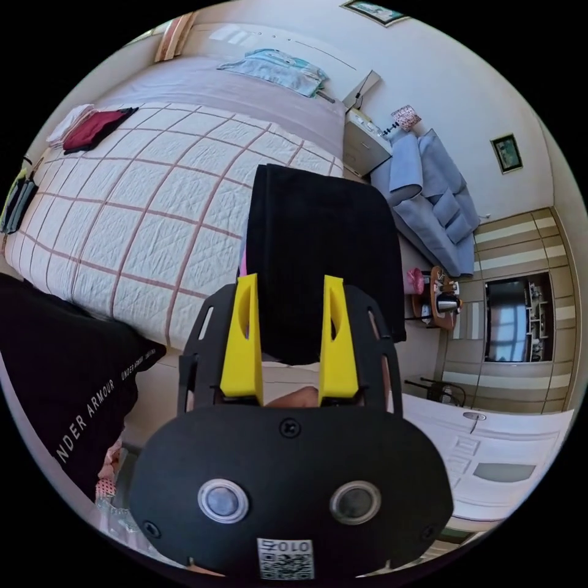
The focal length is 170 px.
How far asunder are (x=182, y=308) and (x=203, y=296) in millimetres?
62

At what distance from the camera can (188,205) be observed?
36.6 cm

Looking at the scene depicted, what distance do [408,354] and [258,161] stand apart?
1949 millimetres

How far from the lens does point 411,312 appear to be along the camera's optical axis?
1.575 metres

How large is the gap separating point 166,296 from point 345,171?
1.879 m

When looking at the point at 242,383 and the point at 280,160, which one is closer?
the point at 242,383

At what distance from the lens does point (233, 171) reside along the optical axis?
0.419 m

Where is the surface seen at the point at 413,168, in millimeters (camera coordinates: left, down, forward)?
(-946, -1051, 930)

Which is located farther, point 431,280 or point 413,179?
point 431,280

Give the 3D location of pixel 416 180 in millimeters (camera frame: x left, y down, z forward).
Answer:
(-930, -914, 918)

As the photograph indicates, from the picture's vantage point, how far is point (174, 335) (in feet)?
1.202

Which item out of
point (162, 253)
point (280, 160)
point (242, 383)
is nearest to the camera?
point (242, 383)

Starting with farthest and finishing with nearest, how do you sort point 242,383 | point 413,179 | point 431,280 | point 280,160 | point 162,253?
point 431,280 → point 413,179 → point 280,160 → point 162,253 → point 242,383

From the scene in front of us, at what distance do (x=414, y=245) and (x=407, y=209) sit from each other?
0.637 meters

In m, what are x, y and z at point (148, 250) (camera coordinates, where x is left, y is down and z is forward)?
(0.366, -0.126, 0.327)

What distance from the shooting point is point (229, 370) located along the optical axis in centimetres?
6.6

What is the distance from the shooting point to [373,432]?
0.137ft

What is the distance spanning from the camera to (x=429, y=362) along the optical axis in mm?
1724

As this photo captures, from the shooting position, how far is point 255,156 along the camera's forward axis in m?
0.452

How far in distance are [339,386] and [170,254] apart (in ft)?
1.526

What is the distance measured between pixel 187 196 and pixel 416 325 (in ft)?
6.899

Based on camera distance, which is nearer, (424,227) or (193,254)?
(193,254)

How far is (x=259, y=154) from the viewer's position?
45.9cm
